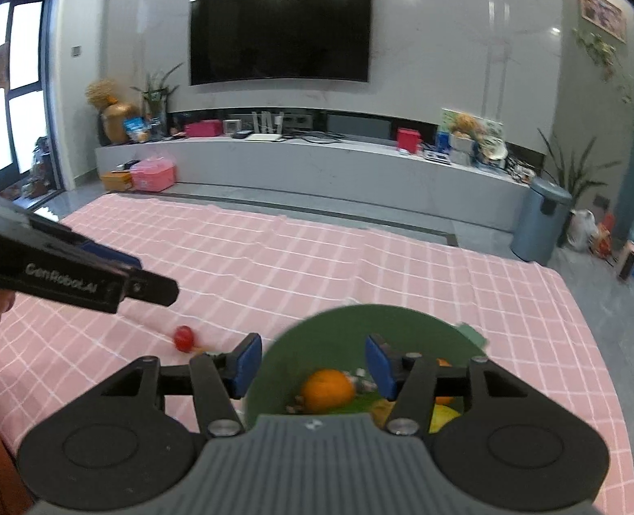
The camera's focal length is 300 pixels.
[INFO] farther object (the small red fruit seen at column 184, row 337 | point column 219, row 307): point column 219, row 307
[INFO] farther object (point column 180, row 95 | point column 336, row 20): point column 180, row 95
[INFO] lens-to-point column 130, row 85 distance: 1.93 metres
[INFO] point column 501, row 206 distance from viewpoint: 1.48 metres
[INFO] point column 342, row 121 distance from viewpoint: 1.79 metres
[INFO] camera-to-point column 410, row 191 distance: 1.61 metres
